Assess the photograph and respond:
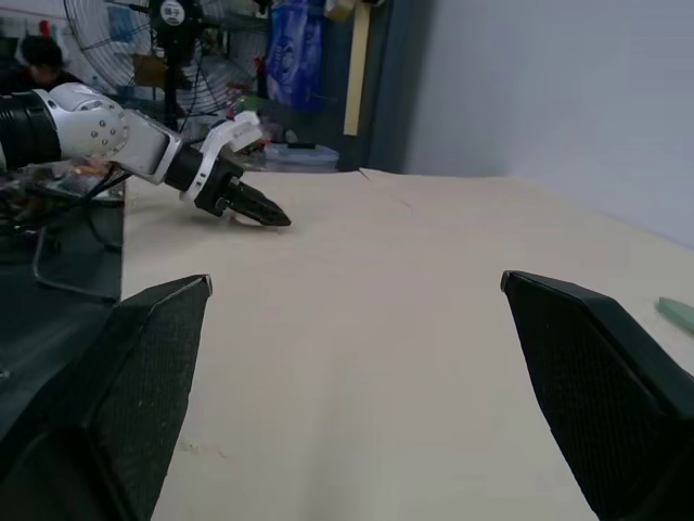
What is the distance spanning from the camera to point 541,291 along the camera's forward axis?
8.5 cm

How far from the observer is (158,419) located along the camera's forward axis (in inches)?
2.80

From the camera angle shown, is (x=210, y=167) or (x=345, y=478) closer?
(x=345, y=478)

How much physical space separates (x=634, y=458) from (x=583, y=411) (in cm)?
1.1

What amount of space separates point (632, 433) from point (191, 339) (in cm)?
7.9

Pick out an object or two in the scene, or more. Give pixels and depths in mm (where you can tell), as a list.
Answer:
- plain grey wall (541, 98)
- standing fan (163, 23): 845 mm

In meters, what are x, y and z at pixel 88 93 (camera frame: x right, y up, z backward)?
(-0.229, 0.151, -0.383)

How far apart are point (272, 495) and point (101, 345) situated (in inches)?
7.07

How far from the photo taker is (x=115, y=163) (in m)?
0.42

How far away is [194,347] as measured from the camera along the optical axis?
0.09 metres

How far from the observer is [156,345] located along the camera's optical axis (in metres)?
0.07

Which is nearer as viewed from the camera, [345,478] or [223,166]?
[345,478]

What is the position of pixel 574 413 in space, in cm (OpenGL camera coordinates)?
(4.0, -2.6, -7.3)

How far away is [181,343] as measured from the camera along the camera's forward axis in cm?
8.3

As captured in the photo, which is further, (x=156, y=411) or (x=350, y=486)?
(x=350, y=486)

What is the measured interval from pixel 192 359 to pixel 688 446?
84 millimetres

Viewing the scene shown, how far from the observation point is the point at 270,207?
0.48 metres

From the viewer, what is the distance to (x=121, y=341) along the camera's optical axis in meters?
0.07
